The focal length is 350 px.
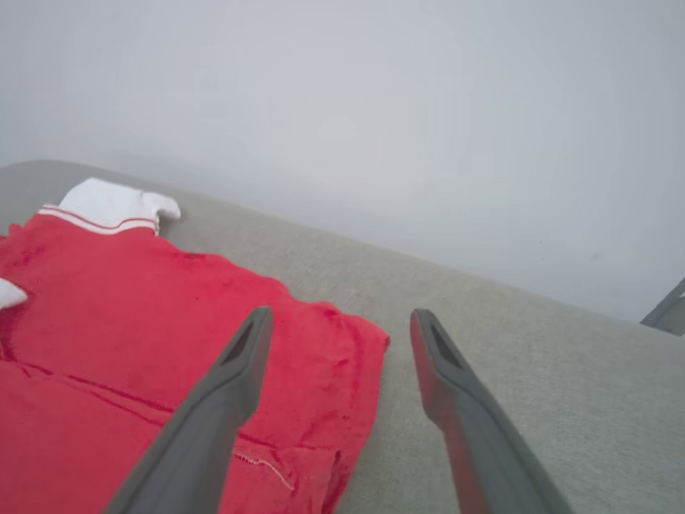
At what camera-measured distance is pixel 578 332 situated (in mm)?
292

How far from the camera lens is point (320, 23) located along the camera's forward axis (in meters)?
0.381

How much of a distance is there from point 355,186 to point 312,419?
0.354 metres

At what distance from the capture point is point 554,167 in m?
0.389

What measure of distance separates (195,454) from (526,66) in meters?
0.408

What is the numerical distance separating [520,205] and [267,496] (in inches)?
15.86

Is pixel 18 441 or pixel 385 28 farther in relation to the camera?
pixel 385 28

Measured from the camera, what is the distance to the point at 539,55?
32.7 cm

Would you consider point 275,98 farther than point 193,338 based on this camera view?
Yes

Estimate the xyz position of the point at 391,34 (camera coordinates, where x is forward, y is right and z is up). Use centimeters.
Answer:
(36.4, 5.1, 23.3)

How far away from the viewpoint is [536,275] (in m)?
0.483

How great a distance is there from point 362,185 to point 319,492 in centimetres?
39.4

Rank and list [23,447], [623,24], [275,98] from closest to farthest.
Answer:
[23,447], [623,24], [275,98]

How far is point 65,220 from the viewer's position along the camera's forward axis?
35.8 cm

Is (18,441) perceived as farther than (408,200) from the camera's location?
No

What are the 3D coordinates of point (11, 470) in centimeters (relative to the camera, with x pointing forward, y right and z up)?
(19.4, -19.7, -12.7)

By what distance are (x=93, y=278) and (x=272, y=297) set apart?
6.80 inches

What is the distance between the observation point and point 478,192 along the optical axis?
44.2 centimetres

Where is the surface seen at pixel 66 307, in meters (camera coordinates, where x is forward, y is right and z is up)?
(0.287, -0.233, -0.043)

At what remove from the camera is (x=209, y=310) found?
284 millimetres

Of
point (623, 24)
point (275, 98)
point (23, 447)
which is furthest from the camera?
point (275, 98)

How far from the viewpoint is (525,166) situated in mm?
399

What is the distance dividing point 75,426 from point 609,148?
1.677 ft
